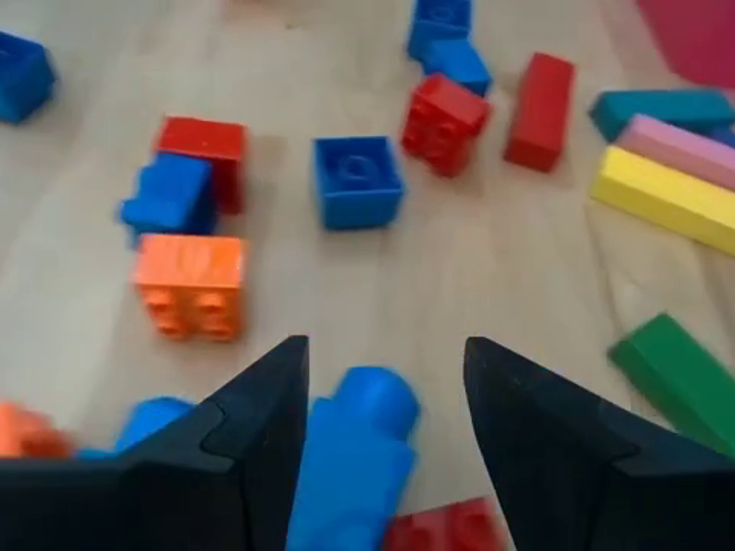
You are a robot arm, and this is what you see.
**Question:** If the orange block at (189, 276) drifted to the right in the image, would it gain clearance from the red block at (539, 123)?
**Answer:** no

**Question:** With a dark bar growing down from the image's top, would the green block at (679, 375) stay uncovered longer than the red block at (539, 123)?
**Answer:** yes

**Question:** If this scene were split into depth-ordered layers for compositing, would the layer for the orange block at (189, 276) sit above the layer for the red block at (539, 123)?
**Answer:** yes

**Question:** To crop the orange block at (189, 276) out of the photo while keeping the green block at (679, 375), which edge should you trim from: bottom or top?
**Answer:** top

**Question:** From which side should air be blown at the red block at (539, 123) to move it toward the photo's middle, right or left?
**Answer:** right

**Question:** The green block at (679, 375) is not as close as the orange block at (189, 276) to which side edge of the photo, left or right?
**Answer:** left

